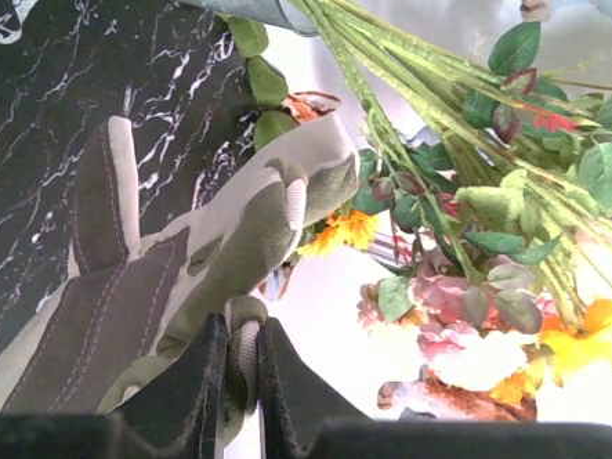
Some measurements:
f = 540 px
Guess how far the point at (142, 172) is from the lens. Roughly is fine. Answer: The point at (142, 172) sits about 53cm away.
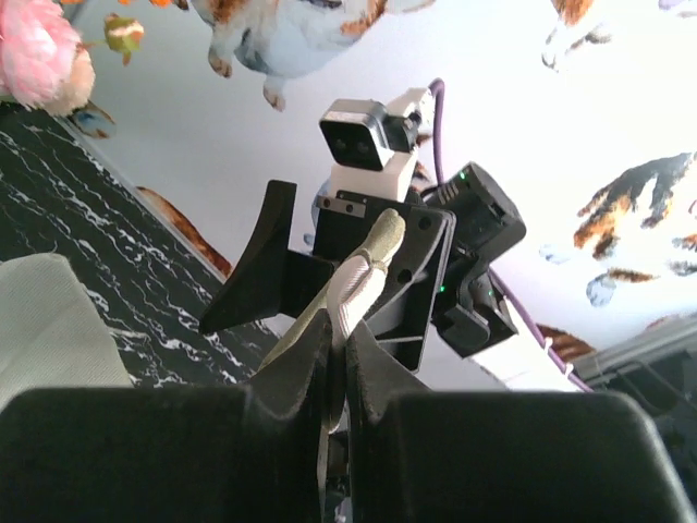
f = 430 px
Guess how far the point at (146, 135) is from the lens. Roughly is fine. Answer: The point at (146, 135) sits about 76cm away.
